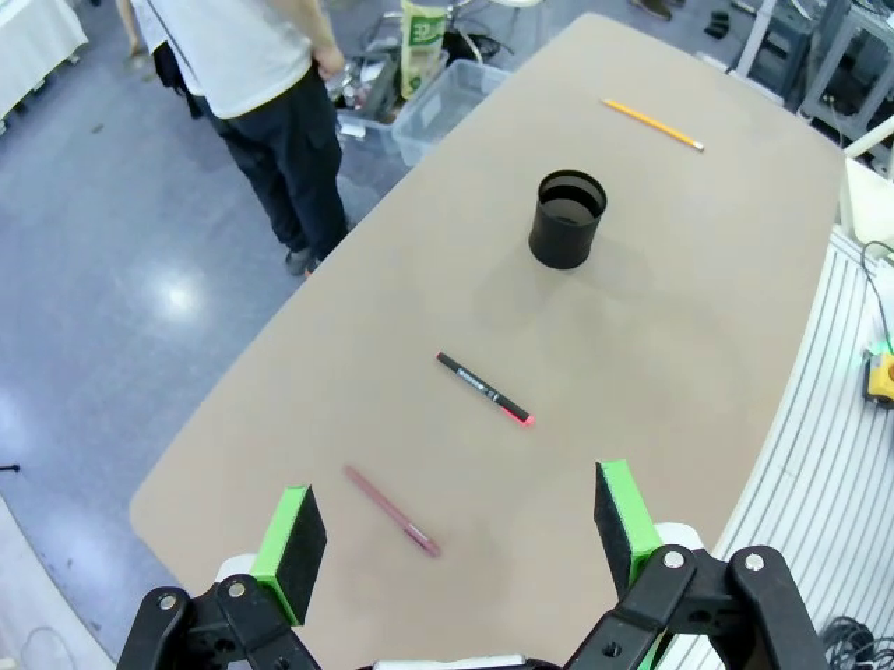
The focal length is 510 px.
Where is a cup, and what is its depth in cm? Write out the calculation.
Pixel: (573, 201)
Endpoints: (548, 266), (581, 172)
Apparent size = sqrt((581 - 548)^2 + (266 - 172)^2) = 100 px
Actual size: about 12.6 cm
Depth = focal length * actual size / apparent size = 510 * 12.6 / 100 = 64.3 cm
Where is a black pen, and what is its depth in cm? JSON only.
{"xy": [470, 377], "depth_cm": 57.9}
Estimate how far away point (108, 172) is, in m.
2.040
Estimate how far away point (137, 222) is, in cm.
189.9
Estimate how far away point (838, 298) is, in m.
0.756
